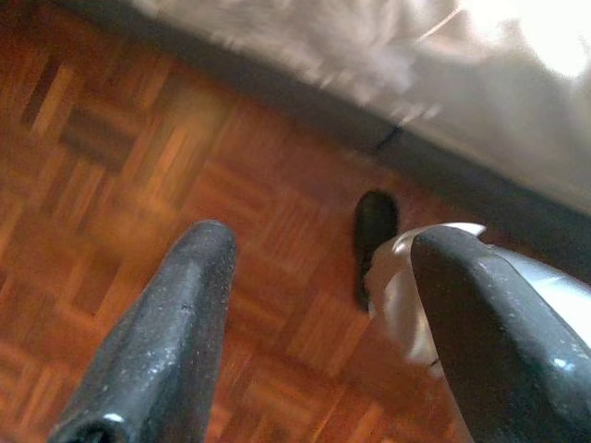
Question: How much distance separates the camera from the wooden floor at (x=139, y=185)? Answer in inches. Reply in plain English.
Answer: Its depth is about 27.9 inches.

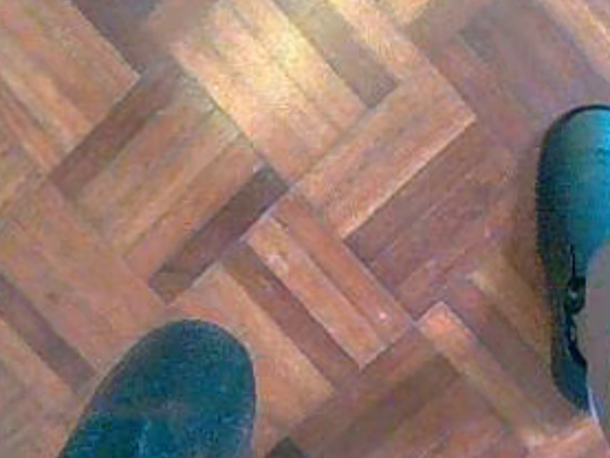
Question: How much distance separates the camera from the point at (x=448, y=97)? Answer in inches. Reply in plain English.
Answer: Its depth is about 24.6 inches.

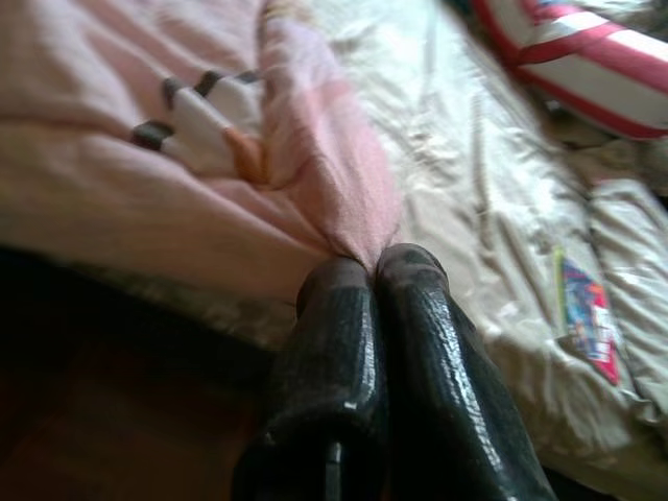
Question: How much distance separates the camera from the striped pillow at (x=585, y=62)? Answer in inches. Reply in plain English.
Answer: Its depth is about 36.2 inches.

